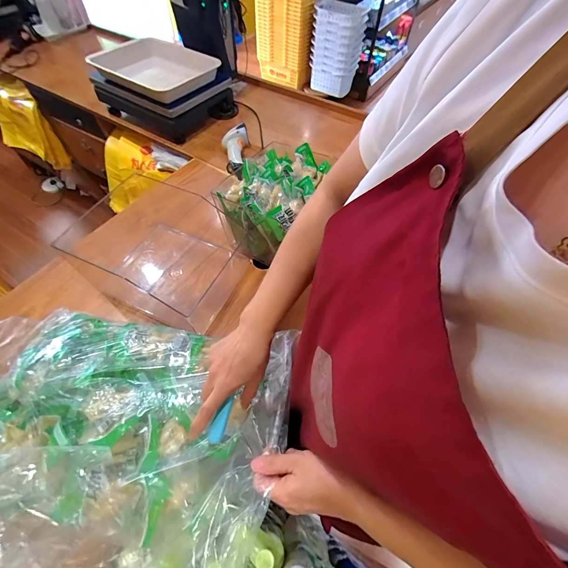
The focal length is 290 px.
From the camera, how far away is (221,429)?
354 mm

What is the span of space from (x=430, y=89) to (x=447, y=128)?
0.04 m

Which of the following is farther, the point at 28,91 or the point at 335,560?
the point at 28,91

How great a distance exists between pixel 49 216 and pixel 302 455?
228.5 centimetres

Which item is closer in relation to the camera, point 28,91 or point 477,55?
point 477,55

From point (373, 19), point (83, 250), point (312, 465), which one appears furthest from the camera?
point (373, 19)

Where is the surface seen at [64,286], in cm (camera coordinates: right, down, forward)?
(-47.7, 0.6, 63.6)

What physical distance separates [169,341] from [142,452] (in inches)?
6.17

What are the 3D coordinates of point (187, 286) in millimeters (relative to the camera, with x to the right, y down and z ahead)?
(-206, 4, 624)

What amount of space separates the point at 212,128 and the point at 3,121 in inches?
52.70

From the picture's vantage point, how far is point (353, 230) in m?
0.21

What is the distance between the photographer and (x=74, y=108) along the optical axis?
105.1 centimetres

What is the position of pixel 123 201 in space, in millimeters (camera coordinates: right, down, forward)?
(-616, -319, 1122)

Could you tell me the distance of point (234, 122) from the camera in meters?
0.96

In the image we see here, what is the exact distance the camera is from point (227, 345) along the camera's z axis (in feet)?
1.23

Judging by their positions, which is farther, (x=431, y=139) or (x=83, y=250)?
(x=83, y=250)

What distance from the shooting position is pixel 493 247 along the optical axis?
0.420 ft

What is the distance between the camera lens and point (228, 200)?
575 mm

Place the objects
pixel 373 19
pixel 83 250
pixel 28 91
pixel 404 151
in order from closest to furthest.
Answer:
pixel 404 151
pixel 83 250
pixel 28 91
pixel 373 19

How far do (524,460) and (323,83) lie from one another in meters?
2.75

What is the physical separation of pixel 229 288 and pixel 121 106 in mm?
737

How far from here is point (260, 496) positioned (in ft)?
1.03

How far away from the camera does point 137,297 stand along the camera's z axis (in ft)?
1.95
